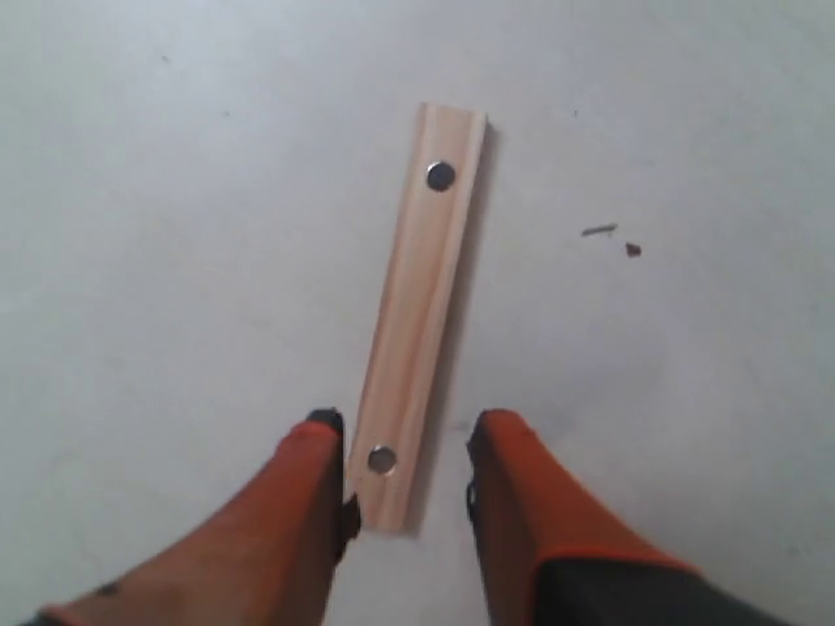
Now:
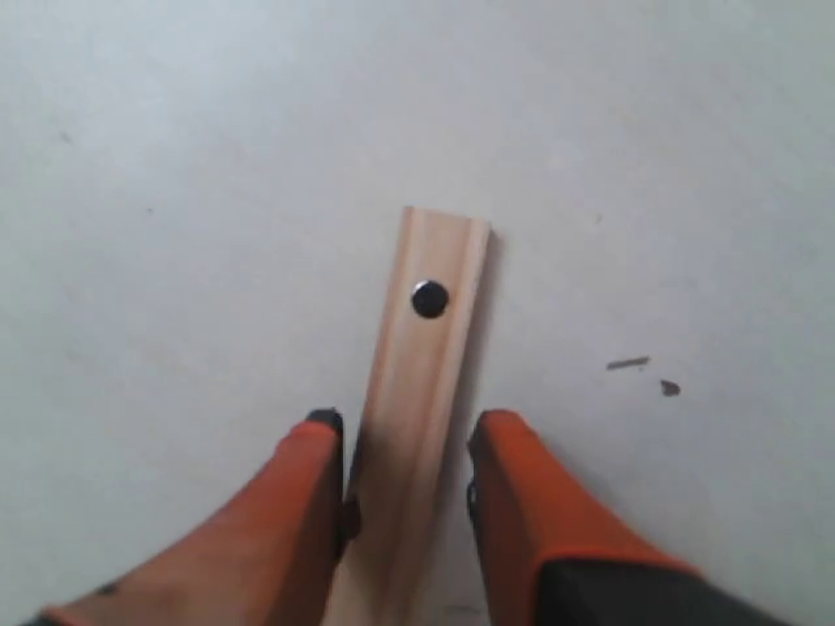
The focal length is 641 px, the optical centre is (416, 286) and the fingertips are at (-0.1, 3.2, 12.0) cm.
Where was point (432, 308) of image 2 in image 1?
[442, 182]
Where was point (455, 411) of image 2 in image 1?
[458, 276]
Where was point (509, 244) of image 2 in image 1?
[503, 136]
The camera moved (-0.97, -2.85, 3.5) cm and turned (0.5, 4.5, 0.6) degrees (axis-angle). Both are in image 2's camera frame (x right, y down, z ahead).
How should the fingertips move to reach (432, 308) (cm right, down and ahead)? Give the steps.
Same point in image 1: (442, 182)
Lens distortion: small
Corrected for the turn = (442, 182) rotated by (-0.5, -4.5, -0.6) degrees = (391, 188)
Shift in y = 188 − 308 = -120 px
Pixels from centre = 188 − 286 = -98 px
Depth = (focal length × move down − pixels from centre × move ahead) ÷ shift = (641 × (-2.85) − (-98) × 3.5) ÷ (-120) = (-1826.85 − (-343)) ÷ (-120) = -1483.85 ÷ (-120) = 12.4 cm
Right of the camera = (x − centre x) × depth ÷ focal length = (432 − 416) × 12.4 ÷ 641 = 0.3 cm
Down from the camera = (y − centre y) × depth ÷ focal length = (308 − 286) × 12.4 ÷ 641 = 0.4 cm
Offset = (right, down, depth) − fingertips = (0.3, 0.4, 12.4) − (-0.1, 3.2, 12.0) = (0.4, -2.8, 0.4) cm
Between the fingers? no
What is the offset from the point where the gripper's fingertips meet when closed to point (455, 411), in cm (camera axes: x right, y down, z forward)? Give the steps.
Same point in image 1: (458, 276)
Lens distortion: small
Corrected for the turn = (458, 276) rotated by (-0.5, -4.5, -0.6) degrees = (408, 281)
Shift in y = 281 − 411 = -130 px
Pixels from centre = 281 − 286 = -5 px
Depth = (focal length × move down − pixels from centre × move ahead) ÷ shift = (641 × (-2.85) − (-5) × 3.5) ÷ (-130) = (-1826.85 − (-17.5)) ÷ (-130) = -1809.35 ÷ (-130) = 13.9 cm
Right of the camera = (x − centre x) × depth ÷ focal length = (455 − 416) × 13.9 ÷ 641 = 0.8 cm
Down from the camera = (y − centre y) × depth ÷ focal length = (411 − 286) × 13.9 ÷ 641 = 2.7 cm
Offset = (right, down, depth) − fingertips = (0.8, 2.7, 13.9) − (-0.1, 3.2, 12.0) = (0.9, -0.5, 1.9) cm
Between the fingers? no
